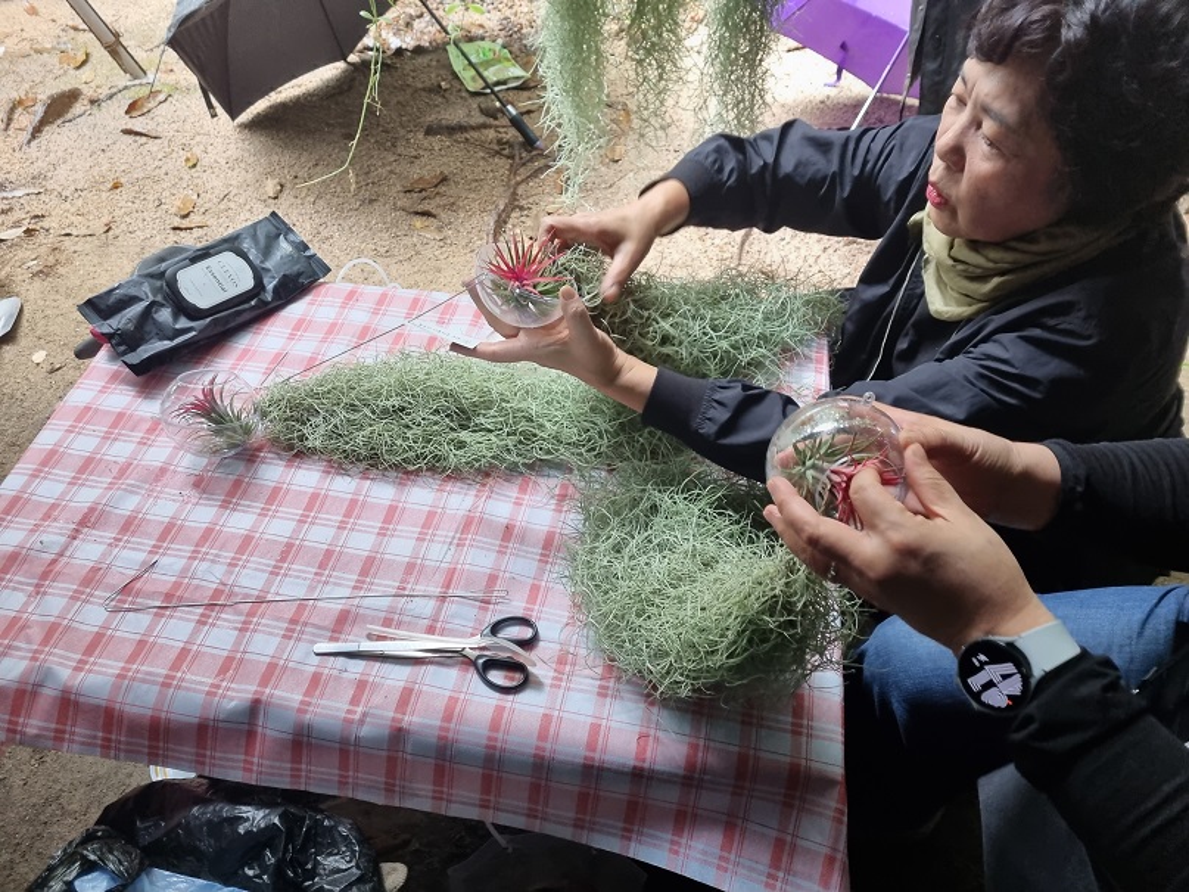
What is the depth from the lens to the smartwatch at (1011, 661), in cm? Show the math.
Opposite edges: (970, 702), (1060, 621)
Actual span across the view ≈ 6.1 cm
Span in pixels = √((1060 - 970)² + (702 - 621)²) = 121 px
Focal length ≈ 890 px
Distance from the camera = focal length × actual span / span in pixels = 890 × 6.1 / 121 = 44.9 cm
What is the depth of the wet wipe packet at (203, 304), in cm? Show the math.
Opposite edges: (96, 339), (302, 239)
Actual span across the view ≈ 28.0 cm
Span in pixels = √((302 - 96)² + (339 - 239)²) = 229 px
Distance from the camera = focal length × actual span / span in pixels = 890 × 28.0 / 229 = 108.8 cm
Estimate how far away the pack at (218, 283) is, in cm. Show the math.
Opposite edges: (95, 340), (303, 240)
Actual span across the view ≈ 28.3 cm
Span in pixels = √((303 - 95)² + (340 - 240)²) = 231 px
Distance from the camera = focal length × actual span / span in pixels = 890 × 28.3 / 231 = 109.0 cm
